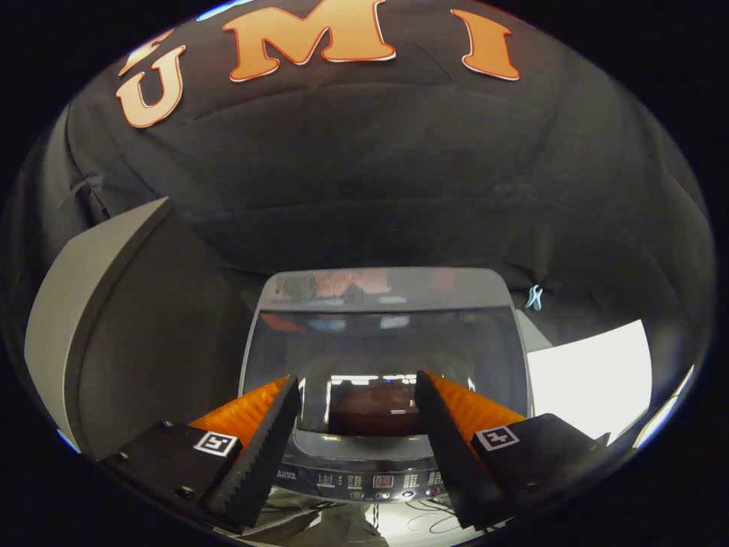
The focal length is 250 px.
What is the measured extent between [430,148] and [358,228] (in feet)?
1.13

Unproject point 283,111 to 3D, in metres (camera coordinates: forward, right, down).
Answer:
(0.435, -0.189, -0.450)

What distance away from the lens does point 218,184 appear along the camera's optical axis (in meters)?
0.58

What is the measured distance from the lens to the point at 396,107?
444mm

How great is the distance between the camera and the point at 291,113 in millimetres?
443

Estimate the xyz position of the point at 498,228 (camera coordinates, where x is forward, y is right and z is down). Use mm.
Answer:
(719, 449, -175)

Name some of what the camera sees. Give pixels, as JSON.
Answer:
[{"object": "grey top-loading washing machine", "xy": [387, 300]}]

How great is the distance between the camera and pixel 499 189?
0.61m

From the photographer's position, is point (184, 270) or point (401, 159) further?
point (401, 159)

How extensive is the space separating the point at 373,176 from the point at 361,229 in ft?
0.65

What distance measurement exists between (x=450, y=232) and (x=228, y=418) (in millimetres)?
776

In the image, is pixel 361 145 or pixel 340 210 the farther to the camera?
pixel 340 210

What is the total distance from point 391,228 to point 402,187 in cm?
15.6

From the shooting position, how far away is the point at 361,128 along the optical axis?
490 millimetres

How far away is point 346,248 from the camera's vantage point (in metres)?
0.79

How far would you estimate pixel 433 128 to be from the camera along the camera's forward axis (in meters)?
0.48

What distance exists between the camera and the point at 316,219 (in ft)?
2.30

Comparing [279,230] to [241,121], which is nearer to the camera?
[241,121]
